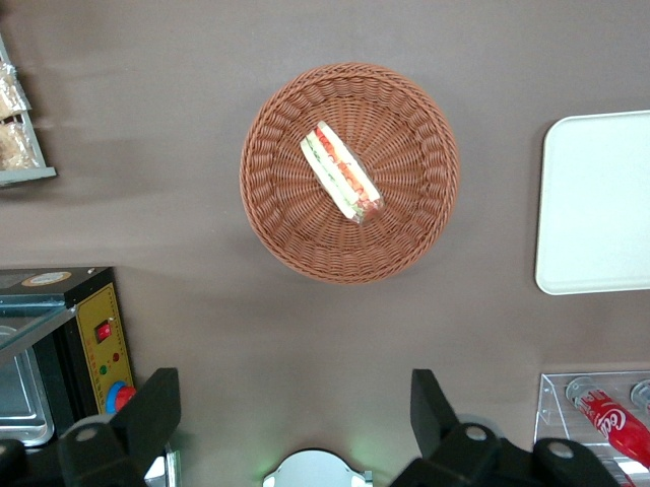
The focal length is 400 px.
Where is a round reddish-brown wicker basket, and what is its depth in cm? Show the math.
Position in the image: (275, 203)
Edge pixels: (349, 63), (349, 283)
Span in pixels = 283 − 63 = 220 px
Real span ≈ 29.2 cm
Depth = focal length × real span / span in pixels = 400 × 29.2 / 220 = 53.1 cm
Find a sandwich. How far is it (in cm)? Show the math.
Position in the image: (340, 172)
Edge pixels: (322, 186), (357, 160)
Span in pixels = √((357 − 322)² + (186 − 160)²) = 44 px
Real span ≈ 5.4 cm
Depth = focal length × real span / span in pixels = 400 × 5.4 / 44 = 49.1 cm
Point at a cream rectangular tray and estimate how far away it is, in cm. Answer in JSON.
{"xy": [599, 203], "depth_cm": 57.9}
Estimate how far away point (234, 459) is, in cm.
72.9
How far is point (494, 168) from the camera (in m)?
0.571
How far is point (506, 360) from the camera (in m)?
0.656
